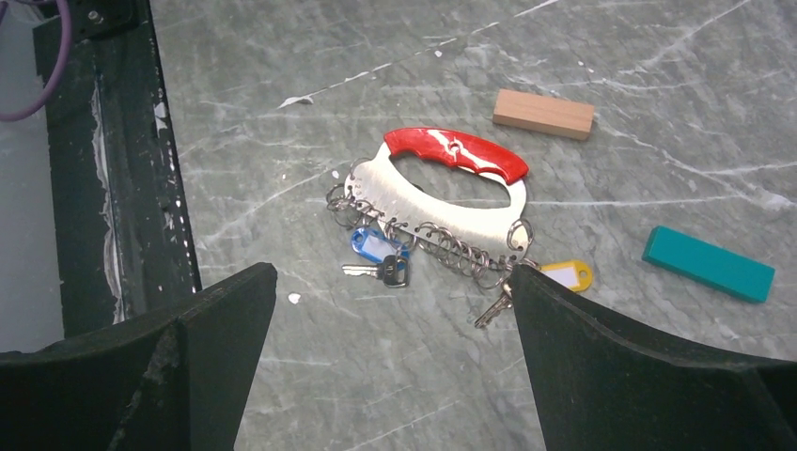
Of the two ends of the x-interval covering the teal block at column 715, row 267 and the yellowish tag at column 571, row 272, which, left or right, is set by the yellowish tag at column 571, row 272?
Left.
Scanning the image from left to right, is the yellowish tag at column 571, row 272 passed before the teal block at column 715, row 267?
Yes.
